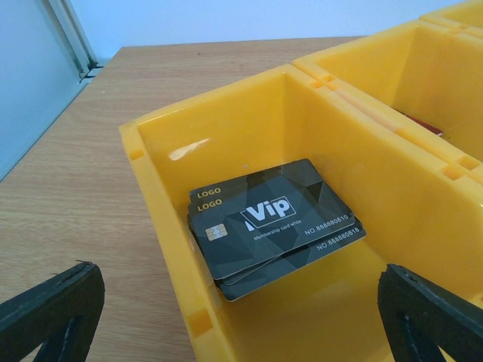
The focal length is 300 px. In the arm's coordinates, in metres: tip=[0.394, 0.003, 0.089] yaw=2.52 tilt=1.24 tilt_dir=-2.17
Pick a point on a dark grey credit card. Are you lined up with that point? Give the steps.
Dark grey credit card: pixel (300, 256)
Going straight down, the gripper lands at: (251, 351)
Error right in the image ≈ 0.028 m
Error up in the image ≈ 0.038 m
Image right, in the arm's axes = (cos(yaw), sin(yaw)) = (cos(2.52), sin(2.52)) = (-0.813, 0.582)
Image up, in the arm's axes = (-sin(yaw), cos(yaw)) = (-0.582, -0.813)
Move = error right * image right + error up * image up = 0.028 * (-0.813, 0.582) + 0.038 * (-0.582, -0.813) = (-0.045, -0.015) m
Goal = tip + move = (0.394, 0.003) + (-0.045, -0.015) = (0.349, -0.012) m
Length of the move = sqrt((-0.045)^2 + (-0.015)^2) = 0.047 m
Lined up (within 0.02 m)? 0.047 >= 0.02, so no
